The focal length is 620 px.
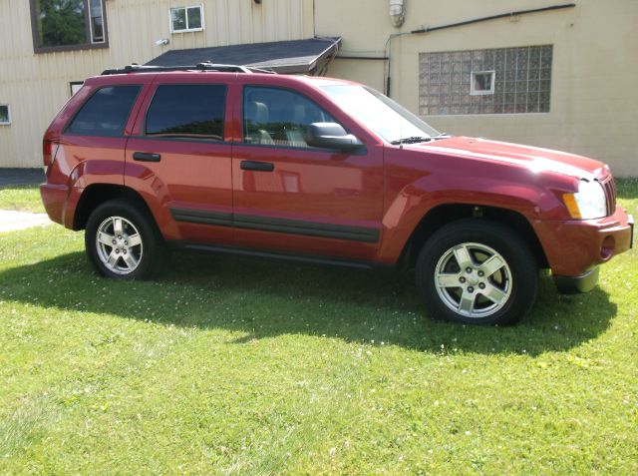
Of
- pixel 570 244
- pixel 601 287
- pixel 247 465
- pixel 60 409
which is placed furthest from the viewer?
pixel 601 287

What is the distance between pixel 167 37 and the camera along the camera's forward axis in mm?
15273

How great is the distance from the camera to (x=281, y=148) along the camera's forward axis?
4895 millimetres

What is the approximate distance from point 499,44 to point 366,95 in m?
7.94

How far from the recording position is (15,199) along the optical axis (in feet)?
36.9

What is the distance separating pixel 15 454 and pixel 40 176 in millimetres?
14424

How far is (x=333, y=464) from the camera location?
2820mm

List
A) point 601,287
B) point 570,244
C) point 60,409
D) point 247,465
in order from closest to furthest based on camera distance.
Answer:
point 247,465, point 60,409, point 570,244, point 601,287

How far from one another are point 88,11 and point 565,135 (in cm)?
1230

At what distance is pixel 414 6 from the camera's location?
41.9 ft

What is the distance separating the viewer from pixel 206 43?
14.9m

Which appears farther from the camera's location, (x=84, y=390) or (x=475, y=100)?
(x=475, y=100)

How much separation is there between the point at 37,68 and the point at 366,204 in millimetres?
15523

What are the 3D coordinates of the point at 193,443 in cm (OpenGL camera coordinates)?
(-60, -99, -302)

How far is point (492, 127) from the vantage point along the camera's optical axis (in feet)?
40.9

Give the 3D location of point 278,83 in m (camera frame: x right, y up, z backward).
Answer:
(-0.32, 1.24, -5.00)

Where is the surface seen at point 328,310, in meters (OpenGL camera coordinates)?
(0.07, -0.57, -4.86)

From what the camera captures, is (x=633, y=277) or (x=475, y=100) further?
(x=475, y=100)

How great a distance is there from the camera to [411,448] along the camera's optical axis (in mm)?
2910

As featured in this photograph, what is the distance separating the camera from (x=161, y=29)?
15.3 meters

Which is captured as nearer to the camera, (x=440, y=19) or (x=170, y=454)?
(x=170, y=454)

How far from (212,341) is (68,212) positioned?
2.44 metres

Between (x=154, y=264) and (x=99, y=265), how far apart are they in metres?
0.60
